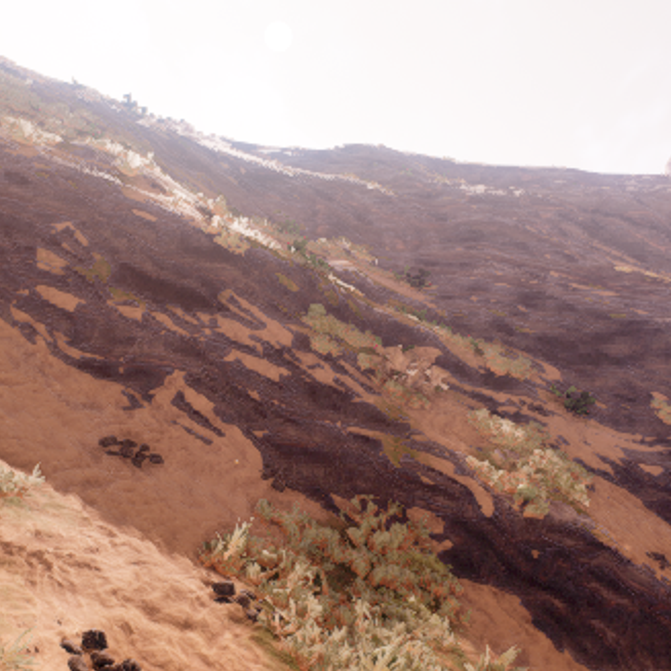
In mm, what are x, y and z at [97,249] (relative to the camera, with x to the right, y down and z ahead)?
(-4035, -1459, 10781)

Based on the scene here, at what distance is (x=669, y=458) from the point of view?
11932 millimetres

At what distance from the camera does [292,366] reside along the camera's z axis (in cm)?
997

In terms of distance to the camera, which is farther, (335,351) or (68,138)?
(68,138)

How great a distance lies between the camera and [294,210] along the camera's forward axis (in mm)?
24378

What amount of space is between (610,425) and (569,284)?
28.5 feet

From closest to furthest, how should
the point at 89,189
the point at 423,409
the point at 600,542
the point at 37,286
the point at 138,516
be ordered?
the point at 138,516, the point at 600,542, the point at 37,286, the point at 423,409, the point at 89,189

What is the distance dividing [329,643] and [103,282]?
7.11 meters

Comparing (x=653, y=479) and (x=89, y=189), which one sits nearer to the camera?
(x=653, y=479)

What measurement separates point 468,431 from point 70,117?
15.4 metres

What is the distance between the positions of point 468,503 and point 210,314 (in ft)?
16.2

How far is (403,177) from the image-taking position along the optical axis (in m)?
32.7

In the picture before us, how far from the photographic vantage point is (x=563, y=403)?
13.6 metres

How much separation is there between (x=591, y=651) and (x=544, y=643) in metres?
0.55

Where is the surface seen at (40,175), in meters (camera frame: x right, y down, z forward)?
(-5.67, -3.07, 12.13)

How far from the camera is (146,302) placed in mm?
9999

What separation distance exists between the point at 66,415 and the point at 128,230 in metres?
5.68

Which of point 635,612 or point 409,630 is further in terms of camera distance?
point 635,612

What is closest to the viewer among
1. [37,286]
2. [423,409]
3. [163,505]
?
[163,505]

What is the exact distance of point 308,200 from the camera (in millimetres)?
25673

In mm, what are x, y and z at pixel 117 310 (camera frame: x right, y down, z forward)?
(-3229, -370, 9464)

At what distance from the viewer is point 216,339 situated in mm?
9757

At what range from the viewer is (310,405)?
30.3ft
